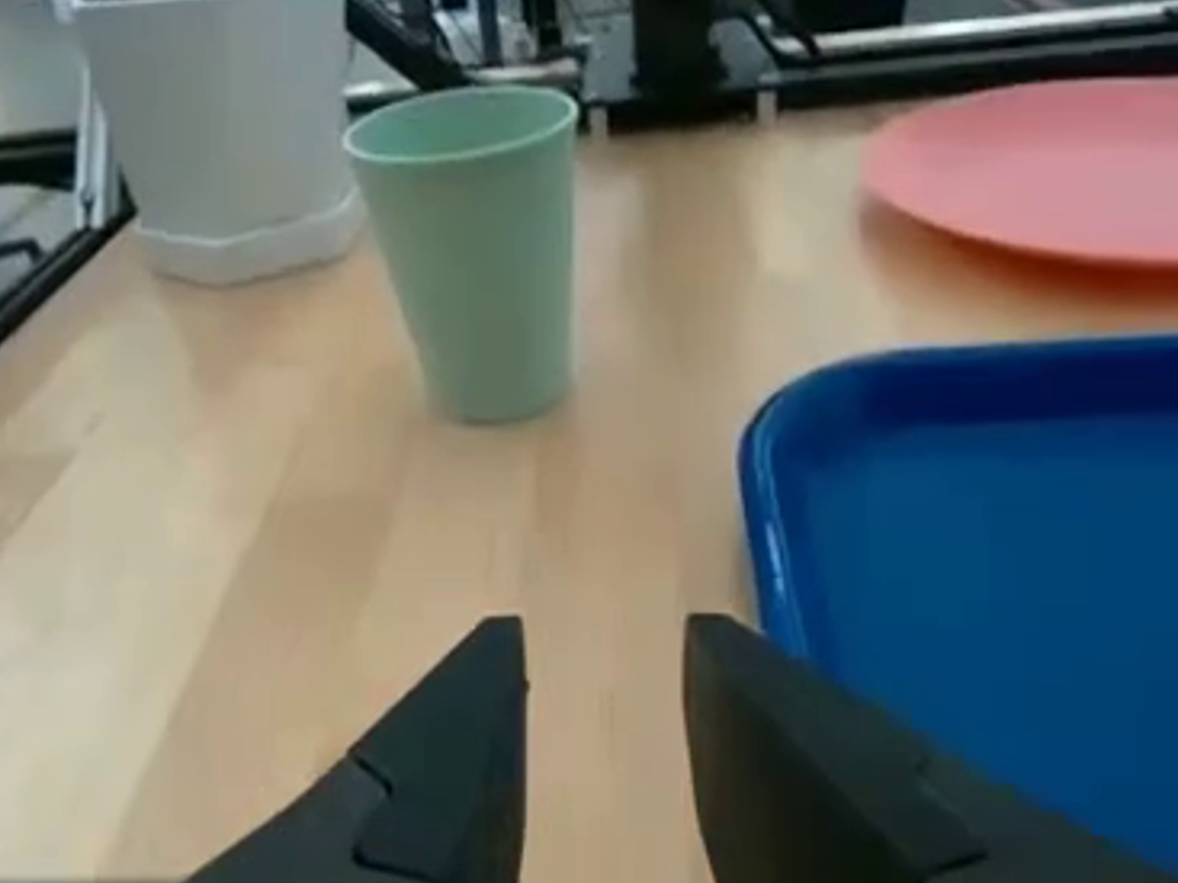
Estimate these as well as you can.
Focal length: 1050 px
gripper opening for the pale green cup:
6 centimeters.
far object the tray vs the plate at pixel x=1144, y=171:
The plate.
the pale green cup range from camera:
36 centimeters.
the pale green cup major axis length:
12 centimeters.
